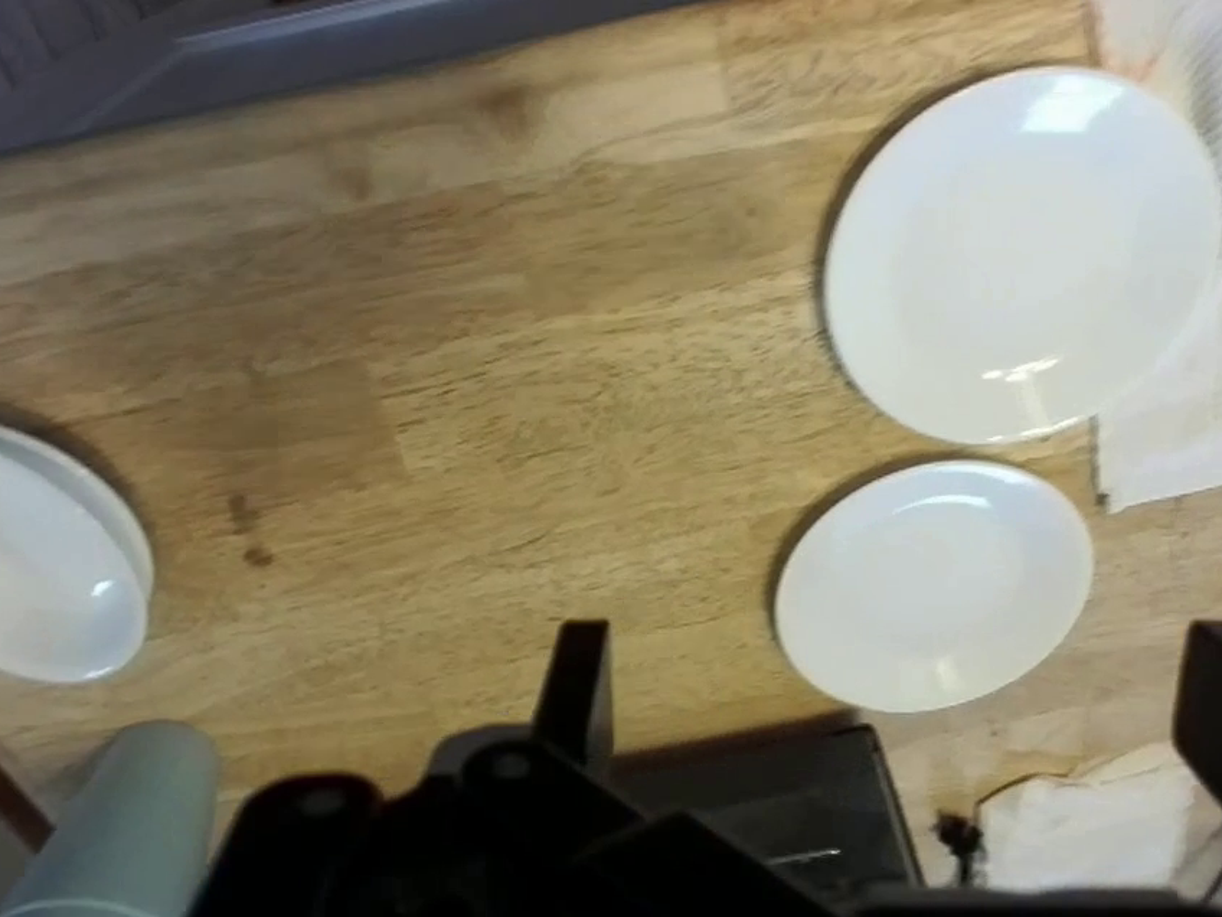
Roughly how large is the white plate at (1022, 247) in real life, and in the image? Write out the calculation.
Real size ≈ 16.8 cm
Edges: (908, 425), (1129, 83)
Size in the image = √((1129 − 908)² + (425 − 83)²) = 407 px
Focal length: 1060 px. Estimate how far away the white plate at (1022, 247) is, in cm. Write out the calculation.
Depth = focal length × real size / size in the image = 1060 × 16.8 / 407 = 43.8 cm
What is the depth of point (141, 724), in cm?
58.1
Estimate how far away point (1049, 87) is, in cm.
42.2
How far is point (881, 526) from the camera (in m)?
0.544
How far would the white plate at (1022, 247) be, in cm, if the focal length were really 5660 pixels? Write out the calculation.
Depth = focal length × real size / size in the image = 5660 × 16.8 / 407 = 233.6 cm
